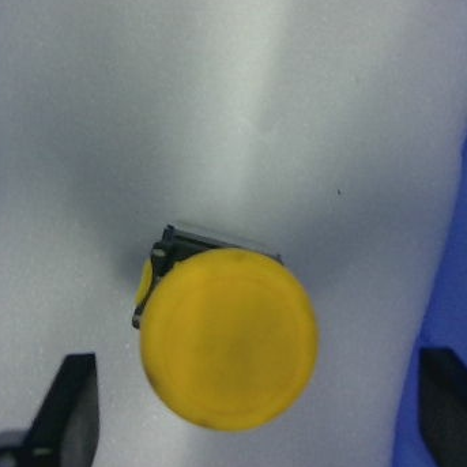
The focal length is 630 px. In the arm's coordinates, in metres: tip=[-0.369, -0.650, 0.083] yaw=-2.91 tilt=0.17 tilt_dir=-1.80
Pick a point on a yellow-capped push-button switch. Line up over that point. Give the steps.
Yellow-capped push-button switch: at (228, 334)
Where the gripper would land: (254, 373)
Offset right in the picture ≈ -0.009 m
Offset up in the picture ≈ 0.017 m
Picture right, in the arm's axes = (cos(yaw), sin(yaw)) = (cos(-2.91), sin(-2.91)) = (-0.973, -0.230)
Picture up, in the arm's axes = (-sin(yaw), cos(yaw)) = (0.230, -0.973)
Move = offset right × picture right + offset up × picture up = -0.009 × (-0.973, -0.230) + 0.017 × (0.230, -0.973) = (0.013, -0.014) m
Target = tip + move = (-0.369, -0.650) + (0.013, -0.014) = (-0.356, -0.664) m
Distance to move = √(0.013² + (-0.014)²) = 0.019 m
Already lined up (within 0.02 m)? 0.019 < 0.02, so yes
